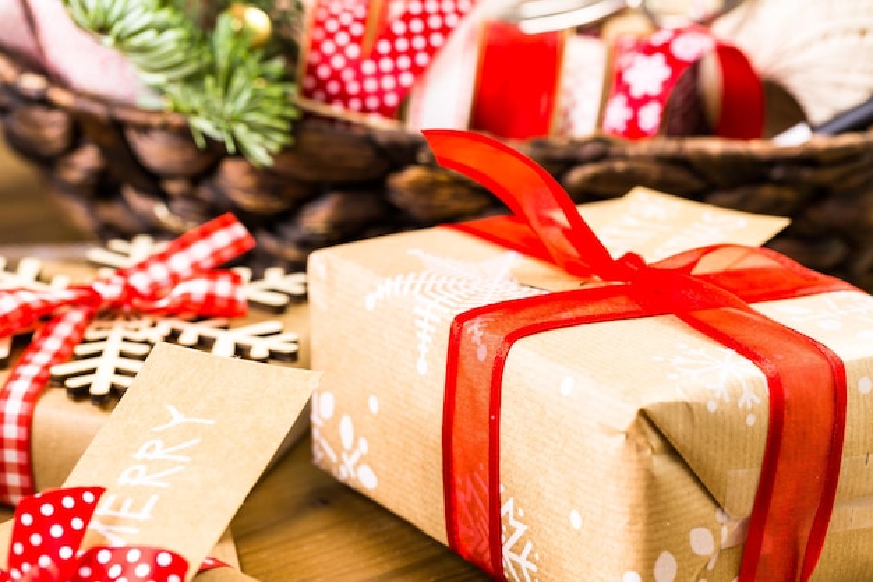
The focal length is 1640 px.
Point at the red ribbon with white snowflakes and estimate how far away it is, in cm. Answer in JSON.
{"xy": [664, 74], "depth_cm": 87.2}
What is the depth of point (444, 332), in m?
0.645
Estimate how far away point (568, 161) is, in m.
0.811
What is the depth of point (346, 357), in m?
0.702
